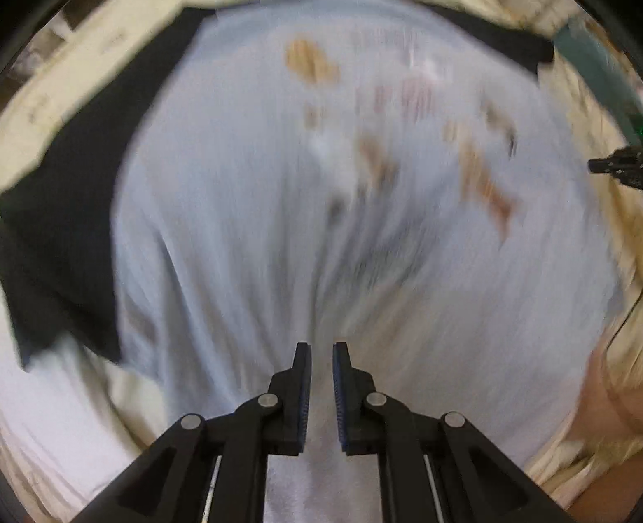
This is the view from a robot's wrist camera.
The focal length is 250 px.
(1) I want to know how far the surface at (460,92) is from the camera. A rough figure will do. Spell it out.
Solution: Twenty-four centimetres.
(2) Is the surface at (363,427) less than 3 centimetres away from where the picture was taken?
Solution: No.
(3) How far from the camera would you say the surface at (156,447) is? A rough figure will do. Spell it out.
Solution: Five centimetres.
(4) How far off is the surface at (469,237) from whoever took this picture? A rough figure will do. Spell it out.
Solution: Twenty-three centimetres.
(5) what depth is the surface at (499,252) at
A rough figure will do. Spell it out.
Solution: Twenty-three centimetres.
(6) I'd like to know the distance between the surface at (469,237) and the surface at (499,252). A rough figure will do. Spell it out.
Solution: Four centimetres.
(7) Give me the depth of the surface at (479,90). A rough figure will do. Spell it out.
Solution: Twenty-four centimetres.
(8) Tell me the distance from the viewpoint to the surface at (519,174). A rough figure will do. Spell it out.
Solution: Twenty-five centimetres.
